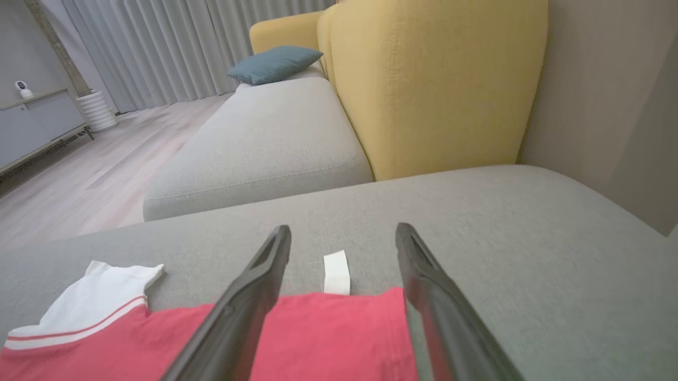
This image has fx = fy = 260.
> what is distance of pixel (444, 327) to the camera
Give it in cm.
6.8 cm.
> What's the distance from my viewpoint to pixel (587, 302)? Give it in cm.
22.5 cm.
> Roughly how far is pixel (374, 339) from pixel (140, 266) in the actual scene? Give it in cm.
31.2 cm.
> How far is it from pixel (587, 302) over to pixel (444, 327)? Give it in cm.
25.6 cm.
